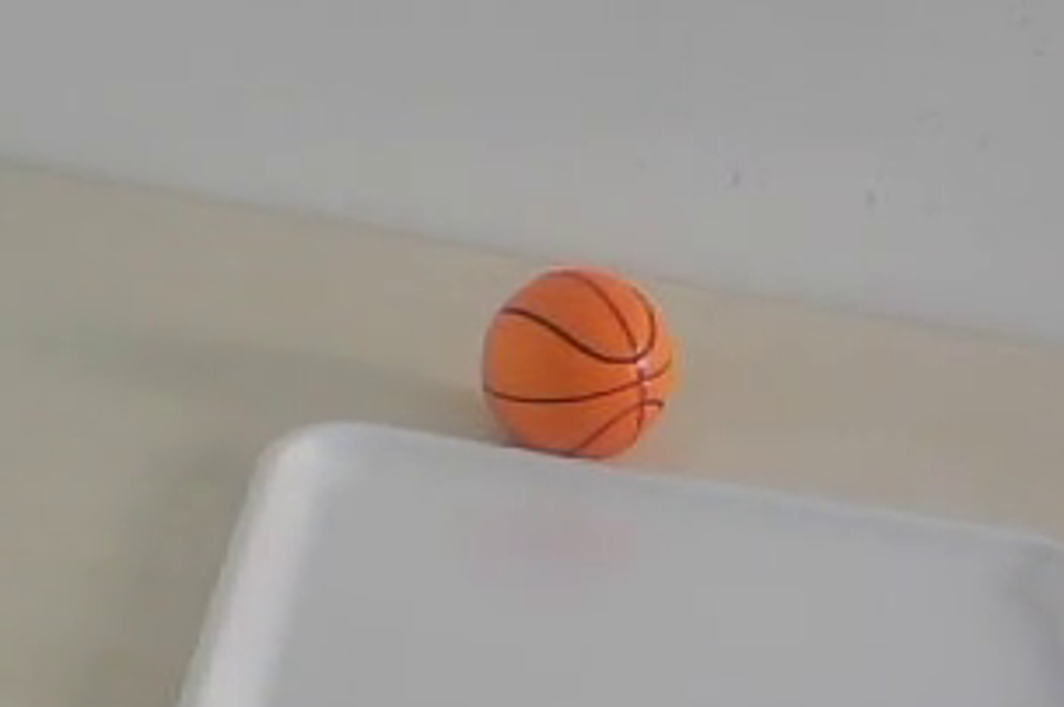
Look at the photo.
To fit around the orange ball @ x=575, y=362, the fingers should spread 58 mm.
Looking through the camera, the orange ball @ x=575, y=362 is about 512 mm away.
